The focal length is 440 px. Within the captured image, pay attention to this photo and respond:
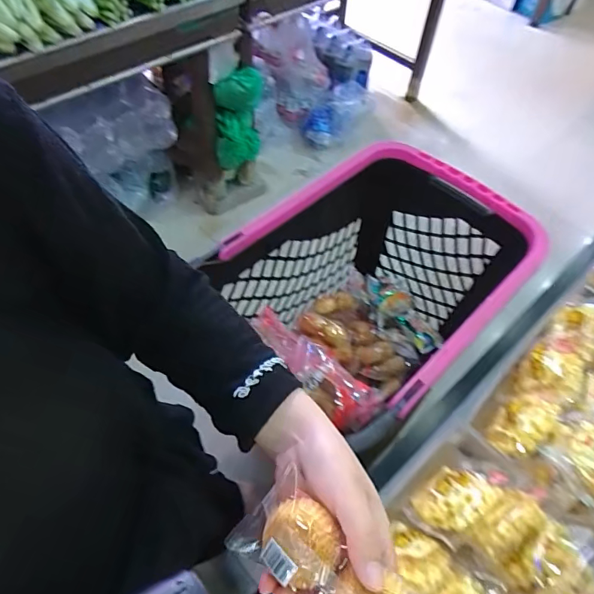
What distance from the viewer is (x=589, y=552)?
41.8 cm

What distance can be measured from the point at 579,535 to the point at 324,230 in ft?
2.060

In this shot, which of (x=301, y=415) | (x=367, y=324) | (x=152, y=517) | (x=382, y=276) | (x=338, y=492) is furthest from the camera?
(x=382, y=276)

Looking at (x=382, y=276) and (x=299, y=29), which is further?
(x=299, y=29)

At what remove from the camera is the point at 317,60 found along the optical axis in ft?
7.621

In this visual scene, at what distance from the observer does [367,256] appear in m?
1.097

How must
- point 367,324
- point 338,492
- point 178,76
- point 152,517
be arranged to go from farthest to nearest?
point 178,76
point 367,324
point 152,517
point 338,492

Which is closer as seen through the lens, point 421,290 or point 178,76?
point 421,290

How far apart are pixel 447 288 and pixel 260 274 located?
1.457 ft

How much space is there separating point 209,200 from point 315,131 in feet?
2.164

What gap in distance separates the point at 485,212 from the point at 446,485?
0.546 m

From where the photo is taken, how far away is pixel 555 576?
0.416 meters

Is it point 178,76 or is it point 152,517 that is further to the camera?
point 178,76

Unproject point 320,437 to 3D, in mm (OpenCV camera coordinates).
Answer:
(16, 99, 312)

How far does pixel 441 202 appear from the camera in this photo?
87.5cm

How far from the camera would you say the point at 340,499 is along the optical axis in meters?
0.271

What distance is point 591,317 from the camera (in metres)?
0.565

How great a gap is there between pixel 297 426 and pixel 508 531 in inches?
10.25

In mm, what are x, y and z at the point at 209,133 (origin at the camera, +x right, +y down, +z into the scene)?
(-352, -657, 1785)

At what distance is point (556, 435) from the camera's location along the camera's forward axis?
1.565 ft

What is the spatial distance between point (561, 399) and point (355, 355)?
17.95 inches

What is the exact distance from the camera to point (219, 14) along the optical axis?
1.179 meters

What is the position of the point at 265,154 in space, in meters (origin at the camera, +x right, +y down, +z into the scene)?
(-0.152, -0.687, 2.149)
